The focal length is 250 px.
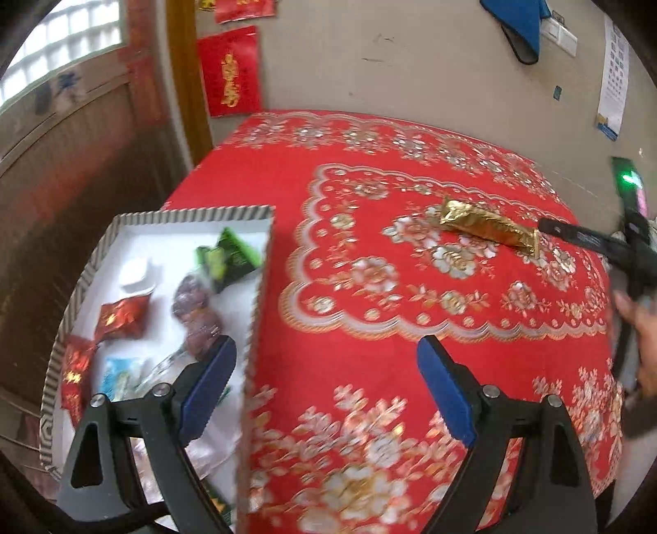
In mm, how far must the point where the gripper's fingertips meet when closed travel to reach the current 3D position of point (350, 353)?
77

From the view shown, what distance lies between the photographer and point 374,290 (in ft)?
0.772

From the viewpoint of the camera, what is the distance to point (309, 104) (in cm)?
55.0

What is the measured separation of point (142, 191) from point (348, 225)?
510 mm

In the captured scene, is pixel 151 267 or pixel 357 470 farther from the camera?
pixel 151 267

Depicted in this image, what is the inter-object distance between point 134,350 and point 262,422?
0.139 meters

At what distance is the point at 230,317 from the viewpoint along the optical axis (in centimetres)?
20.9

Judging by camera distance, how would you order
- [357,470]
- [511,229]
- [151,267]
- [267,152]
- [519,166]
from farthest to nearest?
[519,166]
[267,152]
[511,229]
[151,267]
[357,470]

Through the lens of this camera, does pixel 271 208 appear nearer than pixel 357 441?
No

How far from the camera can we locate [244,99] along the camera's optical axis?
529 mm

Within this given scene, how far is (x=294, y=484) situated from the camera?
132 mm

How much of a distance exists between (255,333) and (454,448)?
0.612 feet

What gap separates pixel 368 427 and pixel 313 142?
17.56 inches

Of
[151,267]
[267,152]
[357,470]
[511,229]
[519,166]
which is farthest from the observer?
[519,166]

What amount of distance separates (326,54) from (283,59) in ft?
0.347

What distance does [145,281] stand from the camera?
21.2 cm

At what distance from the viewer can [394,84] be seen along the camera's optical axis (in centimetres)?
48.3

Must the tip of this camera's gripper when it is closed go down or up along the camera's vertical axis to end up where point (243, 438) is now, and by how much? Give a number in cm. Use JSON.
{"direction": "down", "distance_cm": 7.5}

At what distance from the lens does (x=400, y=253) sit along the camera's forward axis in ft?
0.871

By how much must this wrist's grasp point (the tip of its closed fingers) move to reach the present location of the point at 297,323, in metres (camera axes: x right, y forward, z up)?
(-0.023, 0.082, -0.009)

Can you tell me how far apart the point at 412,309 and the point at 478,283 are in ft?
0.312

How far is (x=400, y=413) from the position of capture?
0.548 feet

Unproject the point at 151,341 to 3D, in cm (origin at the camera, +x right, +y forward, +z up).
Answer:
(-16.1, 18.7, -6.5)

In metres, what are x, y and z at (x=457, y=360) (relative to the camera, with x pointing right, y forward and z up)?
(0.117, 0.193, -0.079)

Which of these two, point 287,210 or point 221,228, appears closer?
point 221,228

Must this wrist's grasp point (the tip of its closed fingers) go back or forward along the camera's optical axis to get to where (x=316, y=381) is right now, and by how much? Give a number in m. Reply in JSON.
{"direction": "forward", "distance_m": 0.052}

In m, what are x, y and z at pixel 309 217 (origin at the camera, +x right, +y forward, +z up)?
(-0.019, 0.295, 0.064)
